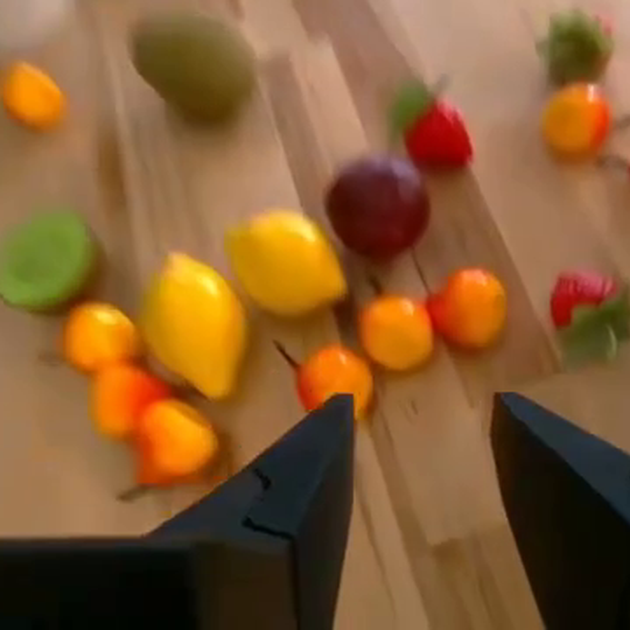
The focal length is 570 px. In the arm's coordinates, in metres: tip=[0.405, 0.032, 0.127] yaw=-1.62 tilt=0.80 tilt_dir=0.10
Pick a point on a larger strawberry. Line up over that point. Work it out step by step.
Larger strawberry: pixel (595, 308)
Going straight down, the gripper lands at: (456, 499)
Error right in the picture ≈ 0.059 m
Error up in the picture ≈ 0.068 m
Picture right, in the arm's axes = (cos(yaw), sin(yaw)) = (cos(-1.62), sin(-1.62)) = (-0.049, -0.999)
Picture up, in the arm's axes = (-sin(yaw), cos(yaw)) = (0.999, -0.049)
Move = error right × picture right + error up × picture up = 0.059 × (-0.049, -0.999) + 0.068 × (0.999, -0.049) = (0.065, -0.062) m
Goal = tip + move = (0.405, 0.032) + (0.065, -0.062) = (0.470, -0.030) m
Distance to move = √(0.065² + (-0.062)²) = 0.090 m
Lined up already (within 0.02 m)? 0.090 ≥ 0.02, so no
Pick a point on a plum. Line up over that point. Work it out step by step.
Plum: pixel (377, 200)
Going straight down, the gripper lands at: (456, 499)
Error right in the picture ≈ -0.027 m
Error up in the picture ≈ 0.117 m
Picture right, in the arm's axes = (cos(yaw), sin(yaw)) = (cos(-1.62), sin(-1.62)) = (-0.049, -0.999)
Picture up, in the arm's axes = (-sin(yaw), cos(yaw)) = (0.999, -0.049)
Move = error right × picture right + error up × picture up = -0.027 × (-0.049, -0.999) + 0.117 × (0.999, -0.049) = (0.118, 0.021) m
Goal = tip + move = (0.405, 0.032) + (0.118, 0.021) = (0.523, 0.053) m
Distance to move = √(0.118² + 0.021²) = 0.120 m
Lined up already (within 0.02 m)? 0.120 ≥ 0.02, so no
